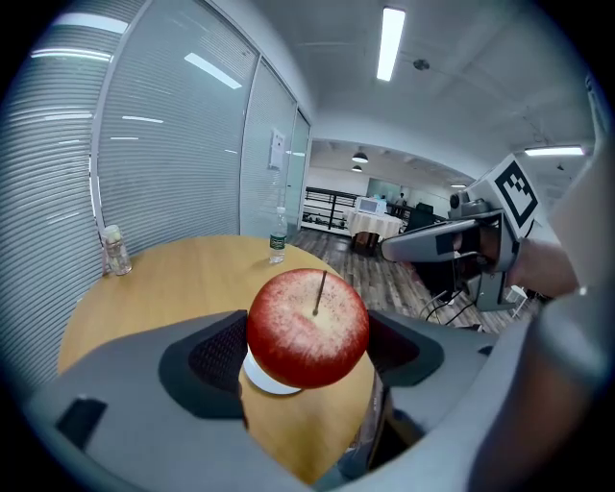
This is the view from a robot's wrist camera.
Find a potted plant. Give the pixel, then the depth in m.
not in this picture

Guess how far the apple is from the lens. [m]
approximately 0.06 m

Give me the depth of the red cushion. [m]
no red cushion in this image

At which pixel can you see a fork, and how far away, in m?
no fork in this image

